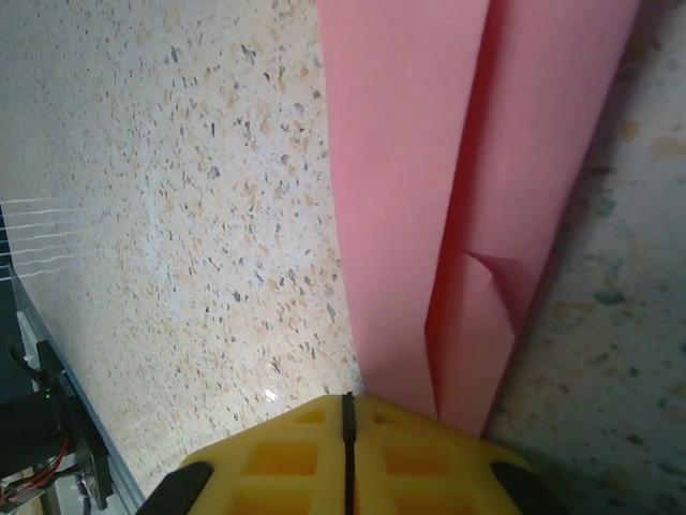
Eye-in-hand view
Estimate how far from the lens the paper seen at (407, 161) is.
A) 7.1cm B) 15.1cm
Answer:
A) 7.1cm
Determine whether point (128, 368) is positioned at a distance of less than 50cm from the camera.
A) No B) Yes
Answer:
B) Yes
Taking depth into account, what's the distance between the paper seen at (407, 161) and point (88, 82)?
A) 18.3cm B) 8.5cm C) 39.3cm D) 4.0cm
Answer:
A) 18.3cm
